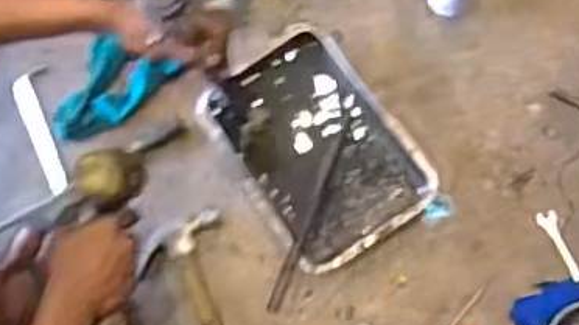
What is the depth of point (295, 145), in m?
1.212
